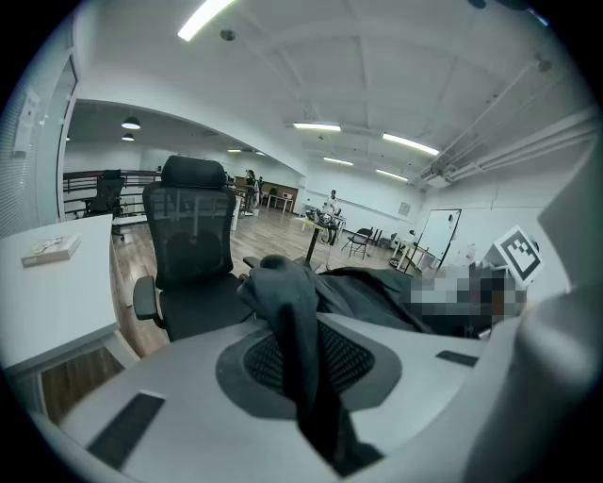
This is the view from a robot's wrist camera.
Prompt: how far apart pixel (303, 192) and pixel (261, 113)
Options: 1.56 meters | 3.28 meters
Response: 3.28 meters

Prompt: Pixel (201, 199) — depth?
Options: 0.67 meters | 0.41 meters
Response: 0.67 meters

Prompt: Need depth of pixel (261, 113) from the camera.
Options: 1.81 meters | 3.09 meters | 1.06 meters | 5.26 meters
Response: 3.09 meters

